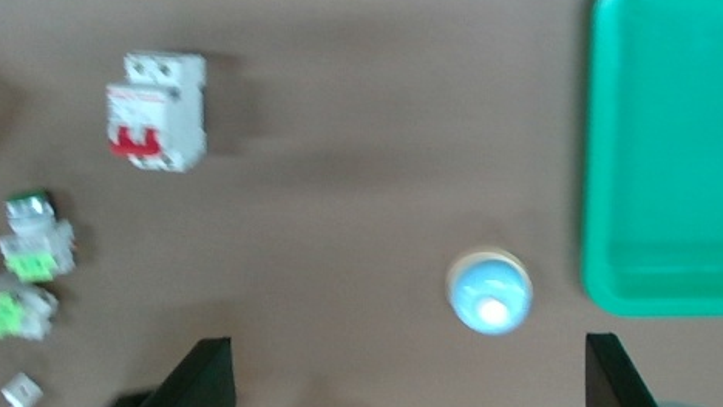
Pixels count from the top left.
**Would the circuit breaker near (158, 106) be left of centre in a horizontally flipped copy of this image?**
no

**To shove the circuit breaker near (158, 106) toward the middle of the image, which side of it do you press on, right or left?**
left

